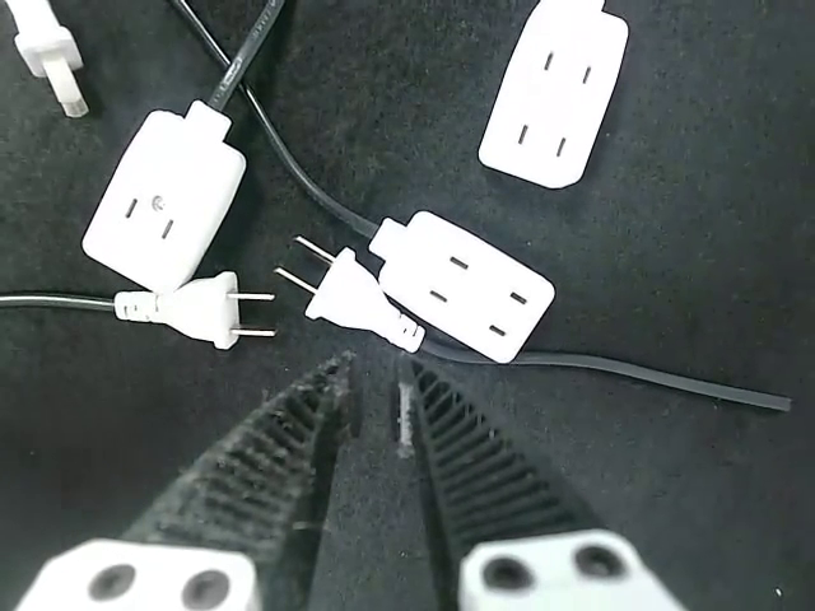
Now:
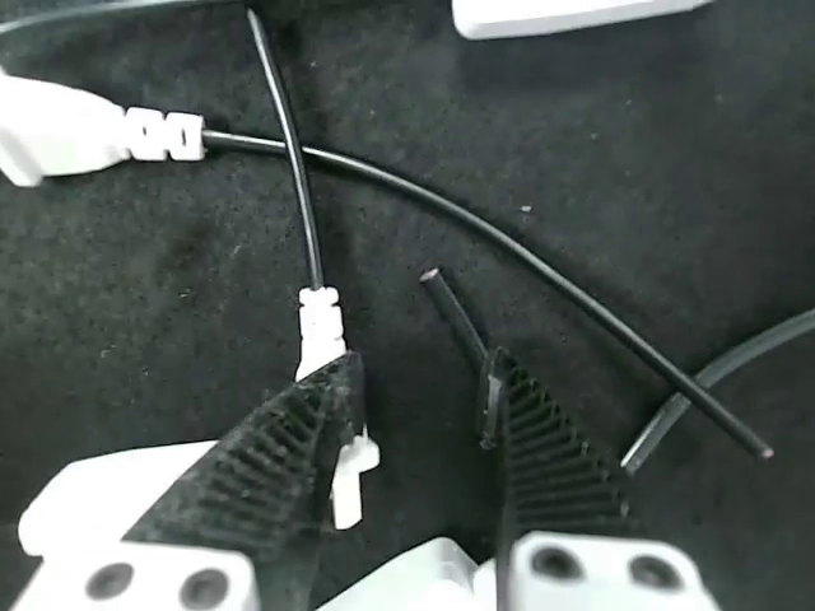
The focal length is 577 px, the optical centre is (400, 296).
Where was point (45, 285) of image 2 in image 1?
out of view
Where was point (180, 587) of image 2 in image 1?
on the gripper
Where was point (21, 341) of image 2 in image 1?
out of view
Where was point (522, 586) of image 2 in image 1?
on the gripper
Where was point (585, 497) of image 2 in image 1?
on the gripper
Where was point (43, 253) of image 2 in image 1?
out of view
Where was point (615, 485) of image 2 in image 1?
on the gripper
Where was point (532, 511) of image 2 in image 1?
on the gripper
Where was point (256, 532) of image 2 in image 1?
on the gripper
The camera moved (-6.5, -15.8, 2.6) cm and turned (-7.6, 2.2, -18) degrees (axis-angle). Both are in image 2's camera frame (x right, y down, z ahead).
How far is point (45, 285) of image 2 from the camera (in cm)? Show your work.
Match in image 1: out of view, so can't triangulate
Estimated depth ≈ 13.0 cm
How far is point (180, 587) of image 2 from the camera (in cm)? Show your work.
Match in image 1: it moves with the camera, so can't triangulate
Estimated depth ≈ 7.2 cm
